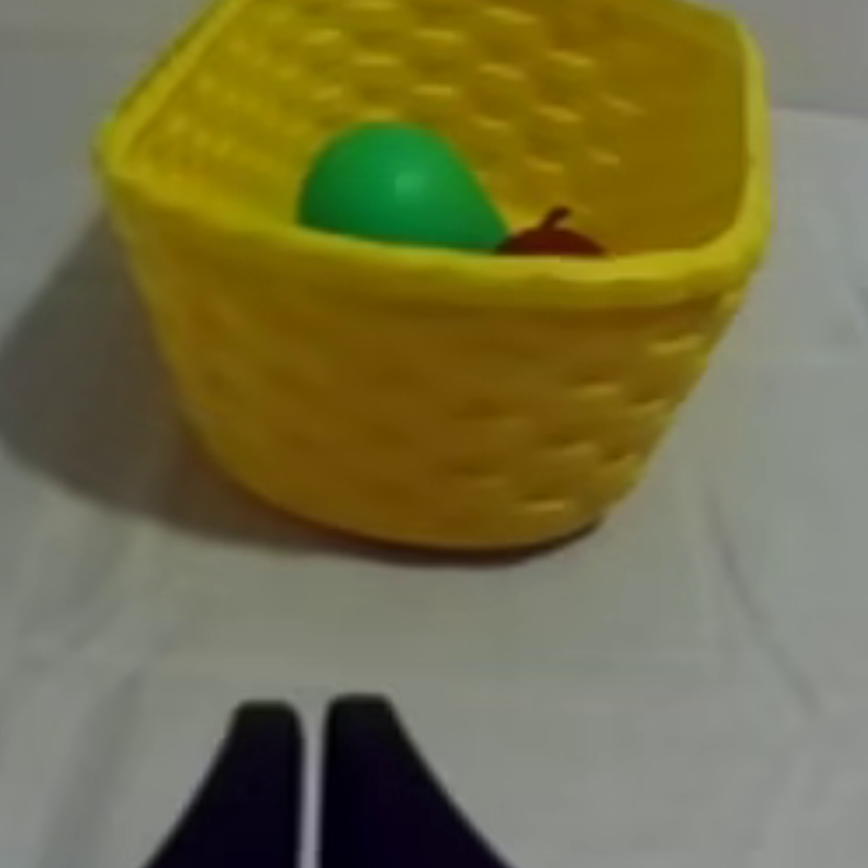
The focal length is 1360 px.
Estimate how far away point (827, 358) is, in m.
0.472
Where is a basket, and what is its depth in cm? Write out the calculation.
Location: (435, 379)
Endpoints: (120, 246), (768, 246)
Size in pixels = 768 − 120 = 648 px
Physical size ≈ 17.0 cm
Distance = focal length × physical size ÷ size in pixels = 1360 × 17.0 ÷ 648 = 35.7 cm
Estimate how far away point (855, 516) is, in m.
0.405
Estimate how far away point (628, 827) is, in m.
0.317
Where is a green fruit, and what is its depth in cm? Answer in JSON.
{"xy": [393, 187], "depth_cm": 42.7}
